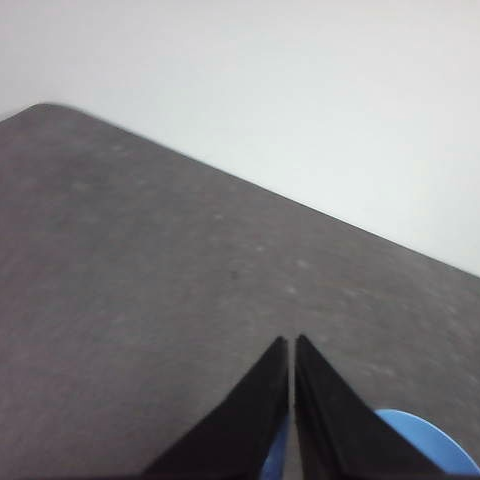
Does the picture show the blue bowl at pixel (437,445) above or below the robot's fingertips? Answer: In the picture, the blue bowl at pixel (437,445) is below the robot's fingertips.
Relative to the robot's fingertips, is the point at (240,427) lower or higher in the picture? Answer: In the picture, the point at (240,427) appears lower than the robot's fingertips.
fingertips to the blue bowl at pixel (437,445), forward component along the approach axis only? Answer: 7.9 in from the fingertips.
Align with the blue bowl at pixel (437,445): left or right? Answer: Confirmed: right.
